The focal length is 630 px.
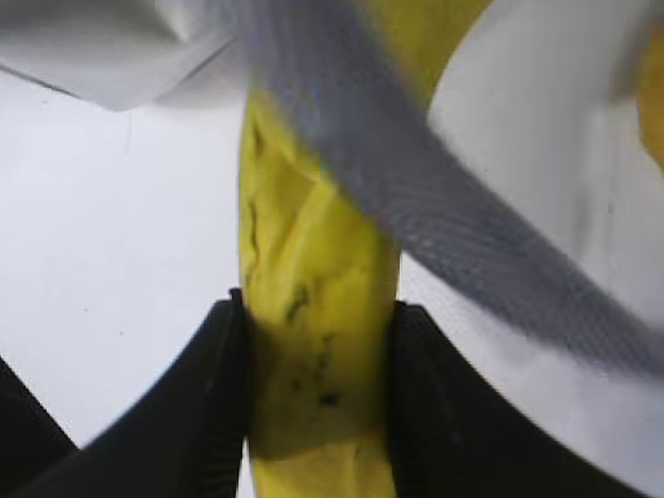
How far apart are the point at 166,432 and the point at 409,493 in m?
0.04

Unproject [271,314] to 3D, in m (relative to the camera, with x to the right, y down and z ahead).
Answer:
(-0.010, 0.010, 0.102)

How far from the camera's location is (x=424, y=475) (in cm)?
8.7

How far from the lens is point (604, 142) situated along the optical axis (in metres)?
0.19

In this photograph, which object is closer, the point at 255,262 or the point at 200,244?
the point at 255,262

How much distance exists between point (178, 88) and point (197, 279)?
2.70 inches

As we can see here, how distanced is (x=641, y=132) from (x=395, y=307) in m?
0.10

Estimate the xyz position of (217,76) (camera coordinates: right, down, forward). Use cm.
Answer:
(-3.8, -5.7, 20.8)

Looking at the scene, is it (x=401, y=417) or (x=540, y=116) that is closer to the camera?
(x=401, y=417)

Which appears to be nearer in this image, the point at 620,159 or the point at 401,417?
the point at 401,417

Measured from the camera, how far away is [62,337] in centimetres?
25.7

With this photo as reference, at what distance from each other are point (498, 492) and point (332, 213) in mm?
46

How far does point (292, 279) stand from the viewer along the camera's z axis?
9.9 centimetres

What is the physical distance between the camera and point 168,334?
243 mm

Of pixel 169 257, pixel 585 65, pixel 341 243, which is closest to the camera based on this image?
pixel 341 243

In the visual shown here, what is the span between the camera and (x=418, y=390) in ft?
0.30

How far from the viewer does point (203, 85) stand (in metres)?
0.21

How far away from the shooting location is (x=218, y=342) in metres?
0.10

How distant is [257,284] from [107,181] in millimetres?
148

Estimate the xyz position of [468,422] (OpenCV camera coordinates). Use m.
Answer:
(0.017, 0.021, 0.080)

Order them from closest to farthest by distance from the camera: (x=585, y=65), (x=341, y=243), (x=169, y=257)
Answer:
(x=341, y=243) → (x=585, y=65) → (x=169, y=257)

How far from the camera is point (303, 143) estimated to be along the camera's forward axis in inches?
3.81

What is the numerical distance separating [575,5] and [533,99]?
1.10 inches
